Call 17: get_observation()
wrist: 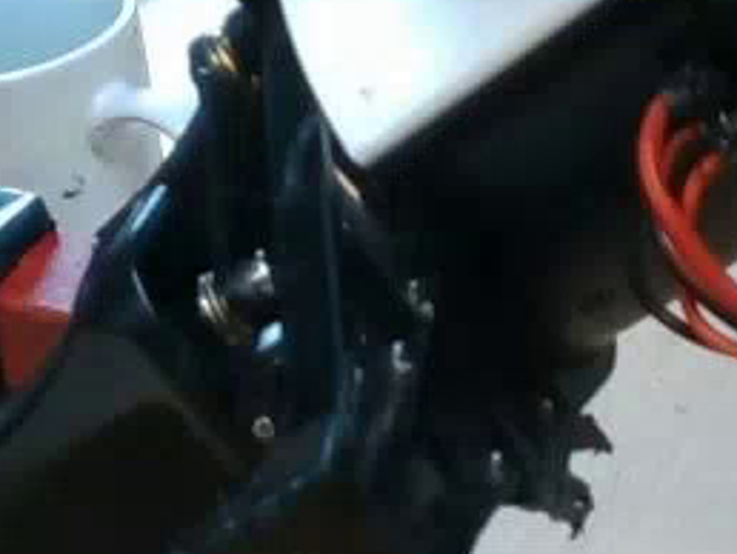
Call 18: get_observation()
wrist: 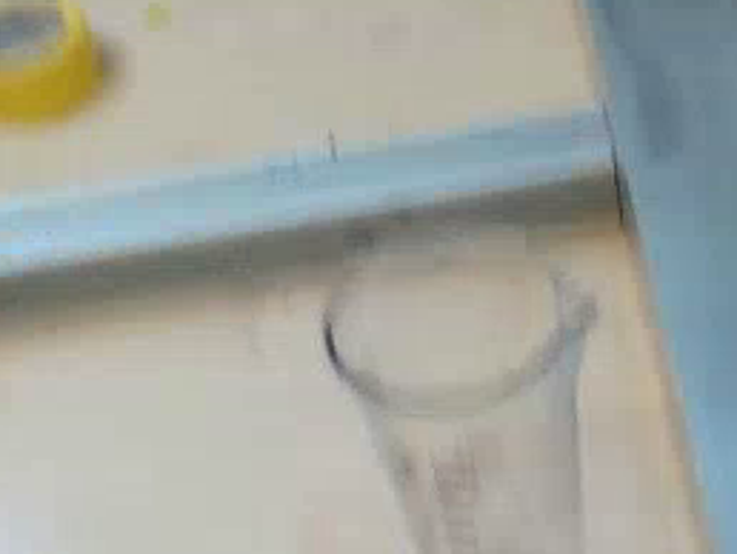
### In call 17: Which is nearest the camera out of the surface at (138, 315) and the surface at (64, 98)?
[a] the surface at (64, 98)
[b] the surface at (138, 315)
b

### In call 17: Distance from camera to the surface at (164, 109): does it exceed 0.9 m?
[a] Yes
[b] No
b

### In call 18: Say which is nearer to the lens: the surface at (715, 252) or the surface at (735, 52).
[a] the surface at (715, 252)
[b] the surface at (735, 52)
a

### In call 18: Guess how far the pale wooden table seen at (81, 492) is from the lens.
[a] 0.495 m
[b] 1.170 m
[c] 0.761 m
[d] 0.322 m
a

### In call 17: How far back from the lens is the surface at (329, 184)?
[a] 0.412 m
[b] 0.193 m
b

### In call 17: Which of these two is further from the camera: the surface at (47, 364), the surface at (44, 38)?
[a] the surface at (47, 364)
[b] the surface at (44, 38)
b

